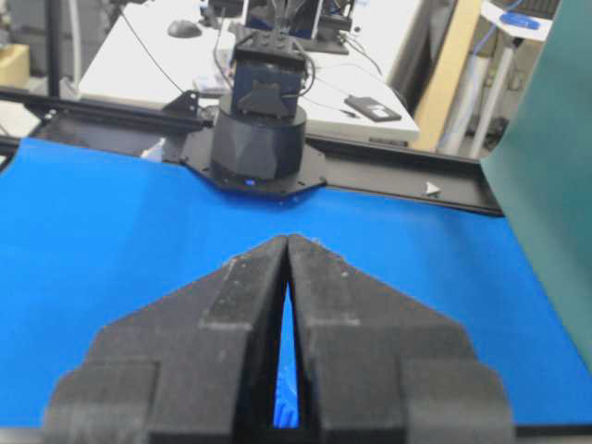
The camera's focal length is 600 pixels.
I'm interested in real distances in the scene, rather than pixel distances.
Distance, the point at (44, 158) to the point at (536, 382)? 62.6 cm.
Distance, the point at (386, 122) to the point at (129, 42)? 60.0 cm.
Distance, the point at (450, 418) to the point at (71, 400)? 5.0 cm.
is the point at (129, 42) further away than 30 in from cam Yep.
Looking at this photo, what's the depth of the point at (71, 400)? 8.1 cm.
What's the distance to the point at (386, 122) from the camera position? 114.5 cm.
